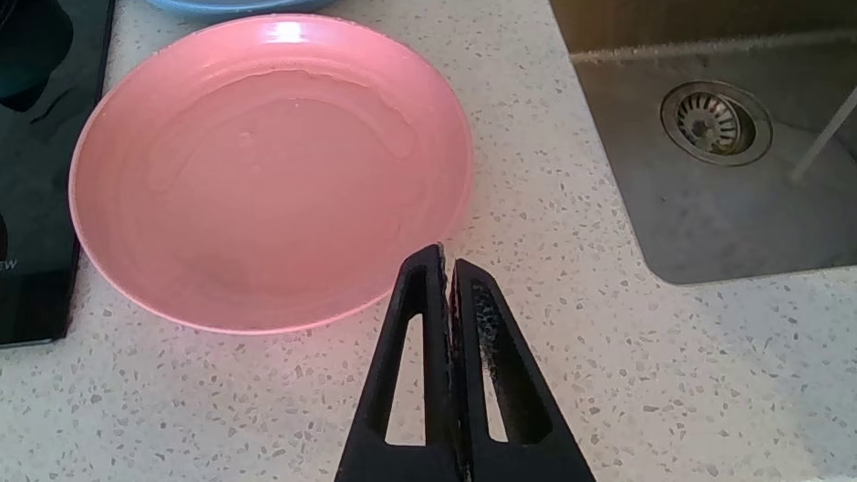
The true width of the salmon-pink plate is 203 millimetres.
